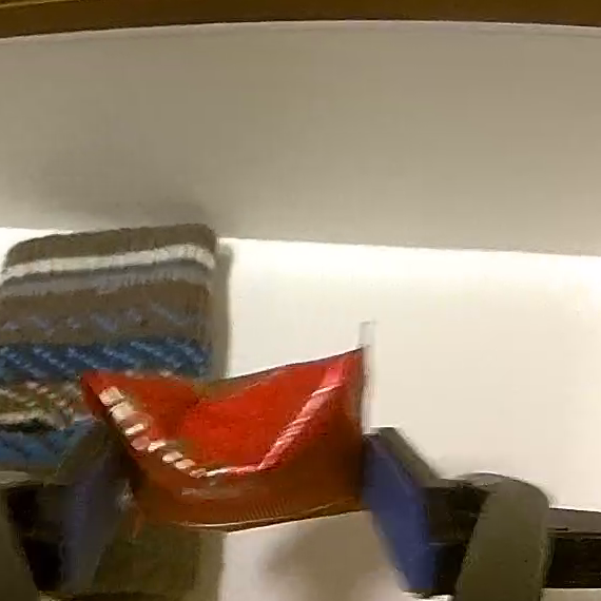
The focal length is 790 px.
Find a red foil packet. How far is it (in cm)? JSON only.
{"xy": [245, 444], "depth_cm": 13.0}
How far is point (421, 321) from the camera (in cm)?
27.4
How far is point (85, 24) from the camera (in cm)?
23.7
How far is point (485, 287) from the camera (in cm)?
27.6
